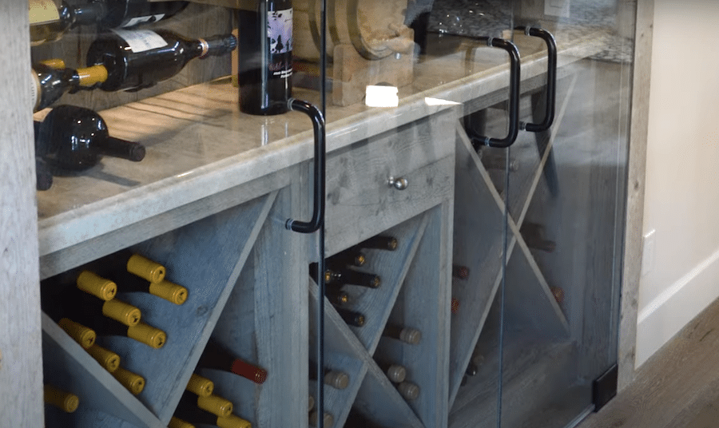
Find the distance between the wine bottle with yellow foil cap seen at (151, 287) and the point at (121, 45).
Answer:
Approx. 0.44m.
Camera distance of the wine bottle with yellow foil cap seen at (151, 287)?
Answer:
Approx. 2.72m.
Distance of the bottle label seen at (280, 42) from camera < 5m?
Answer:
Yes.
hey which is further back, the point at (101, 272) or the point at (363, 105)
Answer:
The point at (363, 105).
